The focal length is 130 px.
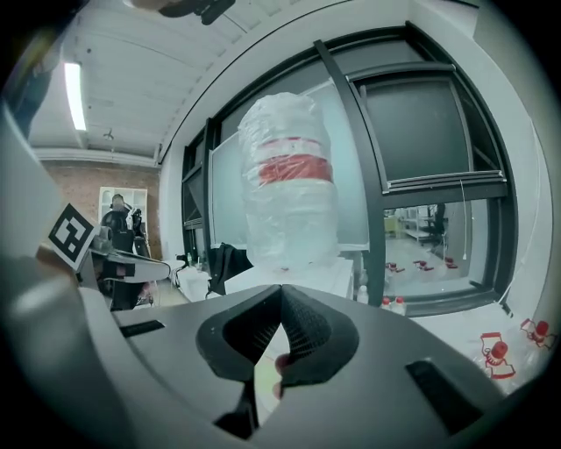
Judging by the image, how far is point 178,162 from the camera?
6.329 feet

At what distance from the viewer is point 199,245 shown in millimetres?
1840

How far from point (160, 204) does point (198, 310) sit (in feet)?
10.284

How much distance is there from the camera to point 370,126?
561 mm

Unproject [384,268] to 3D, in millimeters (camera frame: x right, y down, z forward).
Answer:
(530, 253, 570)

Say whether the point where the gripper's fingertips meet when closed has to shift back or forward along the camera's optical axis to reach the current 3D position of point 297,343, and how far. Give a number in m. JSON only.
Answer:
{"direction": "back", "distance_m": 0.031}

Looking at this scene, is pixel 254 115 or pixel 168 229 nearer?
pixel 254 115

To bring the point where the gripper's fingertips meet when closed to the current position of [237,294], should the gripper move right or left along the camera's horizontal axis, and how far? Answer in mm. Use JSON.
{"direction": "left", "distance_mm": 26}

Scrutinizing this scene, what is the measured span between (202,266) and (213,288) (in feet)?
2.365

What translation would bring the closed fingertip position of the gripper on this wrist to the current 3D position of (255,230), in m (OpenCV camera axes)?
(-0.052, -0.032, 0.178)

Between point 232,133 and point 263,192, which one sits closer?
point 263,192

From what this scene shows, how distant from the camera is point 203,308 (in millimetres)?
64

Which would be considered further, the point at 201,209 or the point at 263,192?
the point at 201,209

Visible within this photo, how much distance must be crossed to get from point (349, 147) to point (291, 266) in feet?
2.613

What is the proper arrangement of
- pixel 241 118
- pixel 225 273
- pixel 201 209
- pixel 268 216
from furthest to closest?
1. pixel 201 209
2. pixel 241 118
3. pixel 225 273
4. pixel 268 216

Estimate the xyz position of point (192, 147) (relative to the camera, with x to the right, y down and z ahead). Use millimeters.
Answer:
(-1718, -1384, 2057)

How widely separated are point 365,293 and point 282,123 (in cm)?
83.7

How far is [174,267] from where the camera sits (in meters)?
1.020

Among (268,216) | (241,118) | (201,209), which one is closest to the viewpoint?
(268,216)

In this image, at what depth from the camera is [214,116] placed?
1530 mm

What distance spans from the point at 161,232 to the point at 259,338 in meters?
3.049

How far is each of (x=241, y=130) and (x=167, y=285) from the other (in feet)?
8.921

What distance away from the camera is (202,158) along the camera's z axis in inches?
59.61

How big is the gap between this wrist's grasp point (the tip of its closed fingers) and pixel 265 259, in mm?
174

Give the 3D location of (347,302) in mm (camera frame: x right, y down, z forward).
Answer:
(42, 54, 73)

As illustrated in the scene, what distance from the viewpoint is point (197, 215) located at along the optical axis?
5.780ft

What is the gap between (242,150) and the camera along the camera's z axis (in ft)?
1.066
